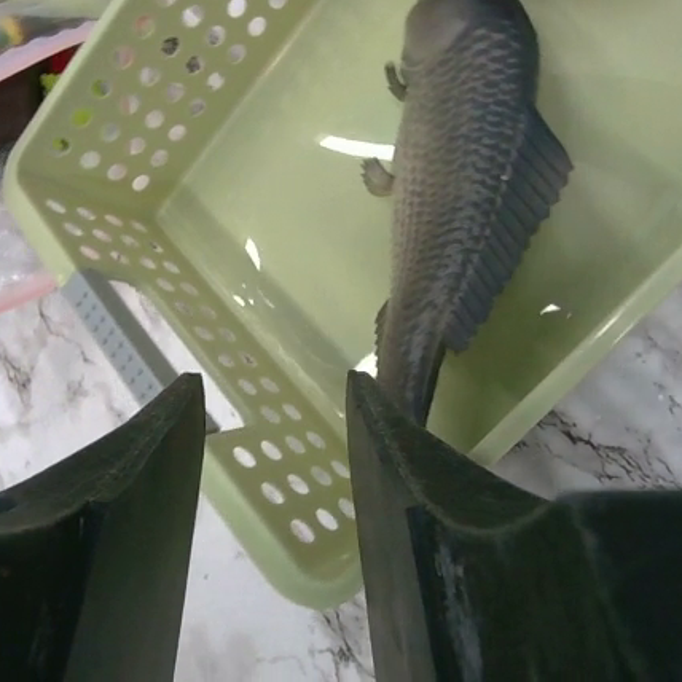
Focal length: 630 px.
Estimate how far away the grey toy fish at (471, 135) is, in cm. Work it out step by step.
True span ≈ 12.4 cm
Edges: (377, 356), (524, 11)
Span in pixels = √((524 - 377)² + (356 - 11)²) = 375 px
Depth = focal length · true span / span in pixels = 630 · 12.4 / 375 = 20.8 cm
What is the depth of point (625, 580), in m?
0.030
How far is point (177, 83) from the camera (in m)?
0.272
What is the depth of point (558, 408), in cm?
22.1
